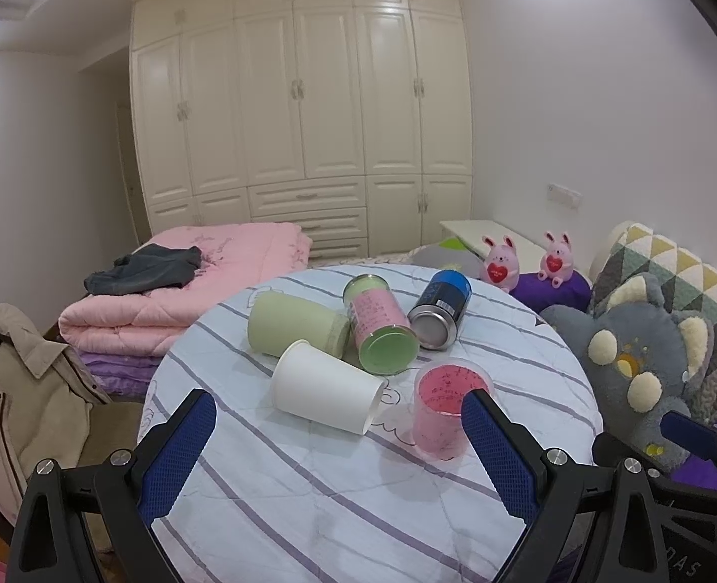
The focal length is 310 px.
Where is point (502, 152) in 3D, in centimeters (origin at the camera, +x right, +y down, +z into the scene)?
(86.6, -83.0, 157.6)

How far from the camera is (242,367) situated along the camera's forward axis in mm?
338

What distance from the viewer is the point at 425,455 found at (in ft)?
0.757

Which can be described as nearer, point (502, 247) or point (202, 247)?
point (502, 247)

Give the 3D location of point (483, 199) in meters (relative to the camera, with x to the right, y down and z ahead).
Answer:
(0.846, -0.618, 1.916)

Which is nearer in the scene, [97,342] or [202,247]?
[97,342]

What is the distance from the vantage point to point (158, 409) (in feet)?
0.880

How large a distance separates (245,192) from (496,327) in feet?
6.109

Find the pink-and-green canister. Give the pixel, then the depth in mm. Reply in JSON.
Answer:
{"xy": [380, 323], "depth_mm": 310}

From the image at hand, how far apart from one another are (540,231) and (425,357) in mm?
1394

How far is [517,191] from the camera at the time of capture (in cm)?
152.0

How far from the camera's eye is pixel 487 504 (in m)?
0.180

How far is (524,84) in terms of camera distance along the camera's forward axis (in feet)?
3.871

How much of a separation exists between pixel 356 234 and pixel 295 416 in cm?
188.7

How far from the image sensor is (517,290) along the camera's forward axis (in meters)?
0.768

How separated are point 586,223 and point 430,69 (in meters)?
1.395

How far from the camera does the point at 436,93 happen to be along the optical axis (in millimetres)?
1714

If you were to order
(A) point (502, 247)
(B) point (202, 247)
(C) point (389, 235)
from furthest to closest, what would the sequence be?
(C) point (389, 235)
(B) point (202, 247)
(A) point (502, 247)
